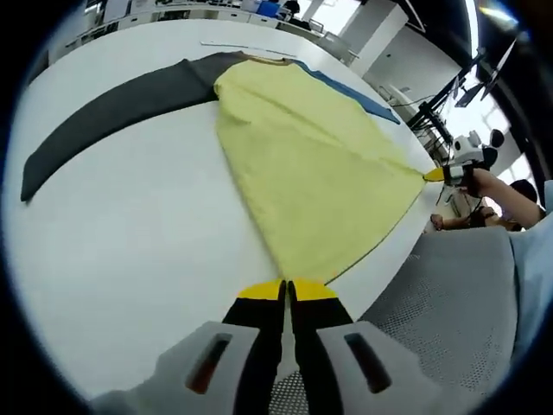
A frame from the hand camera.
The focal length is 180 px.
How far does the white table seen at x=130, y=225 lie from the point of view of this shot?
Along the camera's viewing axis, the white table seen at x=130, y=225 is 9.8 cm out.
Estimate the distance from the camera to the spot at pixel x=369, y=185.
From where the picture was taken, the spot at pixel x=369, y=185 is about 22.7 cm away.
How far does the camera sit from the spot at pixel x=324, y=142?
The camera is separated from the spot at pixel x=324, y=142 by 22.8 cm.
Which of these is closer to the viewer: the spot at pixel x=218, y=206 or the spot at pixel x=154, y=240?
Between the spot at pixel x=218, y=206 and the spot at pixel x=154, y=240, the one more in the foreground is the spot at pixel x=154, y=240.
